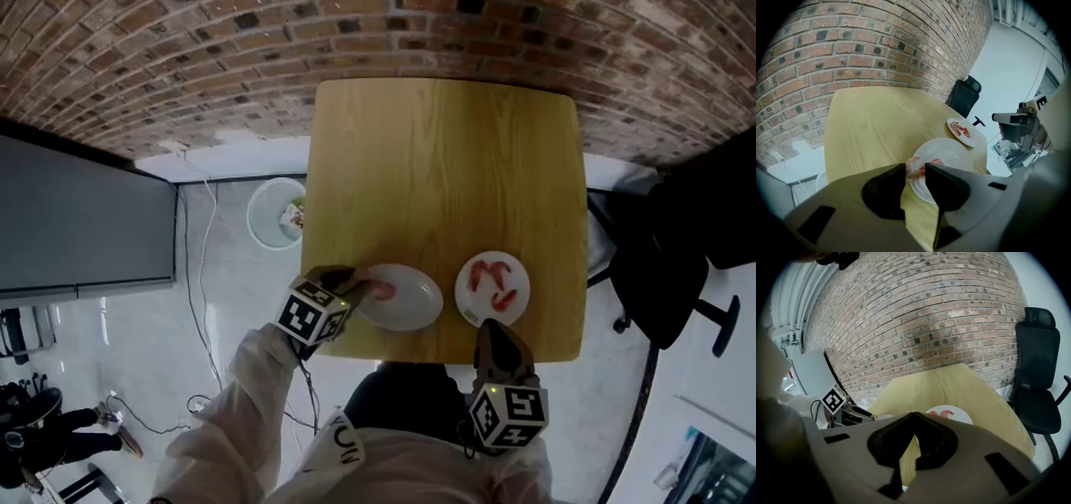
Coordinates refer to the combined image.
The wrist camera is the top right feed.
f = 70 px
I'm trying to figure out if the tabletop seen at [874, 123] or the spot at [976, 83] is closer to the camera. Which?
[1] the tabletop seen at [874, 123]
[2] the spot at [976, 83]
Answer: [1] the tabletop seen at [874, 123]
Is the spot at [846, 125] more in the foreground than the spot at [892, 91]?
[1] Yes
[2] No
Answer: [1] Yes
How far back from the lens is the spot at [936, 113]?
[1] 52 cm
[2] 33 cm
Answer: [2] 33 cm
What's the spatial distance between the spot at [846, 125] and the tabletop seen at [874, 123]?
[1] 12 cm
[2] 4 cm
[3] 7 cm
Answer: [3] 7 cm
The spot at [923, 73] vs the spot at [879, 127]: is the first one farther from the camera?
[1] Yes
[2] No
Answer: [1] Yes
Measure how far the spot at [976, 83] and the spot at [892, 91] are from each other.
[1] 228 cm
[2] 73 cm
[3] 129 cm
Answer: [3] 129 cm
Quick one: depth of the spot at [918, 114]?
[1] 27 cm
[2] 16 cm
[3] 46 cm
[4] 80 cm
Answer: [1] 27 cm
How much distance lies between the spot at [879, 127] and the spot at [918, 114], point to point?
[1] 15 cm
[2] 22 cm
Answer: [1] 15 cm
